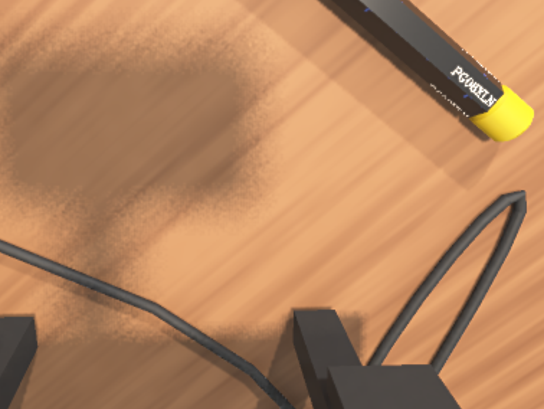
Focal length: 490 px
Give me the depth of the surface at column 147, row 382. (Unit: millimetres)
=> 136
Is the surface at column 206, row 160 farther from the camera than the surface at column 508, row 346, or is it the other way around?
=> surface at column 508, row 346
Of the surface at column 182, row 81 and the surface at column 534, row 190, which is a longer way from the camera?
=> surface at column 534, row 190
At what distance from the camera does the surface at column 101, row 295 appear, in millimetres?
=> 126
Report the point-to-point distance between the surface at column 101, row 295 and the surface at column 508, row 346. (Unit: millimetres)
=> 113
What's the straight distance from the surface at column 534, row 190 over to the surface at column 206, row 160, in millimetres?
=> 83
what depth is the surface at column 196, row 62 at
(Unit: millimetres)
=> 111
